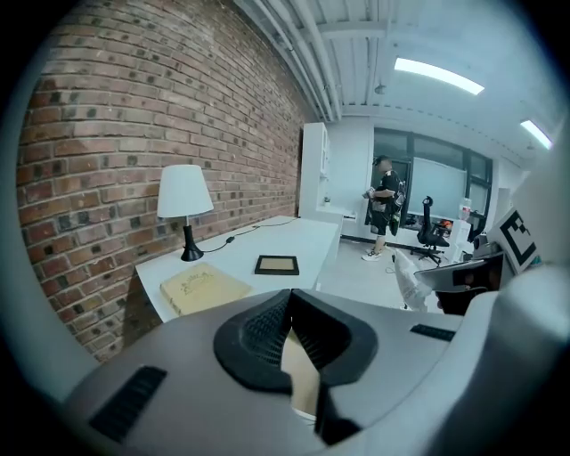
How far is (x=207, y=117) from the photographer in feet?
1.689

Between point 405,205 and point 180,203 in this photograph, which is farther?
point 405,205

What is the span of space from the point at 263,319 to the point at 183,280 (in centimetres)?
34.9

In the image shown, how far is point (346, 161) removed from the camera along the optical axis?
2.512 metres

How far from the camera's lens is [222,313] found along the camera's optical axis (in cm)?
6.8

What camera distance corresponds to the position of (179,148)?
446 millimetres

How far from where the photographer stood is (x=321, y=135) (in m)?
1.469

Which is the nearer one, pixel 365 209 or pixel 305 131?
pixel 305 131

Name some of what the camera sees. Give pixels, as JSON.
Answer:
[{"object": "drawer", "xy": [301, 375]}]

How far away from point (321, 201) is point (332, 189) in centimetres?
80.1

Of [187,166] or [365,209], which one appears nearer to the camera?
[187,166]

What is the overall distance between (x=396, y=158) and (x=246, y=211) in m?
3.291

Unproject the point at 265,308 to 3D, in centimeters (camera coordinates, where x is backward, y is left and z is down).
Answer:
(-7.6, 1.3, 5.1)

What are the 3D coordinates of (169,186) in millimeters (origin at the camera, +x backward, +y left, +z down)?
(-341, 375, -126)

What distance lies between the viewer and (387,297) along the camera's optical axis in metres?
1.167

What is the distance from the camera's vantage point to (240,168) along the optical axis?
2.677 feet

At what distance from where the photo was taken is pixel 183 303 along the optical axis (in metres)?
0.226

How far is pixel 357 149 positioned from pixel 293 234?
8.705 feet
